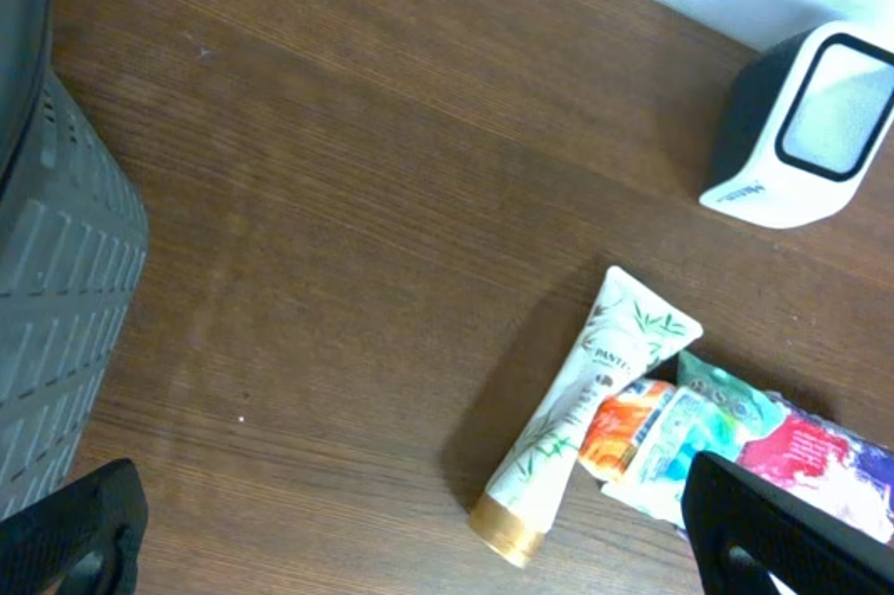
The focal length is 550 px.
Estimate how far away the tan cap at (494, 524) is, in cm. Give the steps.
Real size ≈ 4.7 cm
Opposite edges: (473, 510), (533, 552)
Size in pixels = √((533 - 473)² + (552 - 510)²) = 73 px
Distance = focal length · real size / size in pixels = 550 · 4.7 / 73 = 35.4 cm
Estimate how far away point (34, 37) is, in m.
0.094
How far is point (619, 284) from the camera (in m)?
0.398
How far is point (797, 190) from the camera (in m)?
0.379
